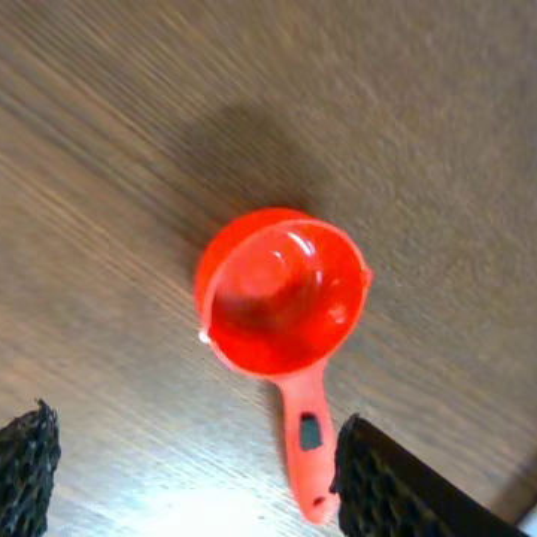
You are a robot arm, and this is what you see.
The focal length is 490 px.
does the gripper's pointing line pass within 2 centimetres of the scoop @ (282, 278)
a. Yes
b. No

b

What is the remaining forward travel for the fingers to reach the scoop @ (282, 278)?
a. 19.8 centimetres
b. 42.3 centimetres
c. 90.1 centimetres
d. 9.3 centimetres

d

